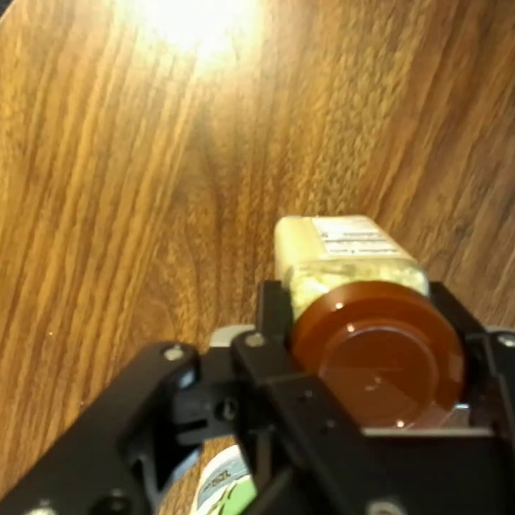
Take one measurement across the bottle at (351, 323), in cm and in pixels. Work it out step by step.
Physical span ≈ 3.6 cm
Edge pixels: (290, 336), (433, 307)
Apparent span = √((433 − 290)² + (336 − 307)²) = 146 px
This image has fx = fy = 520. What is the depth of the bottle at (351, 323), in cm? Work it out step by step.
Depth = focal length × physical span / apparent span = 520 × 3.6 / 146 = 12.8 cm
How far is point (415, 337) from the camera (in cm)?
12.6
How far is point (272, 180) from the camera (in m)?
0.223
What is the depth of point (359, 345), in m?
0.127
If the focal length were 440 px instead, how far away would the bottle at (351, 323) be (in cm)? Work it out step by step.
Depth = focal length × physical span / apparent span = 440 × 3.6 / 146 = 10.8 cm
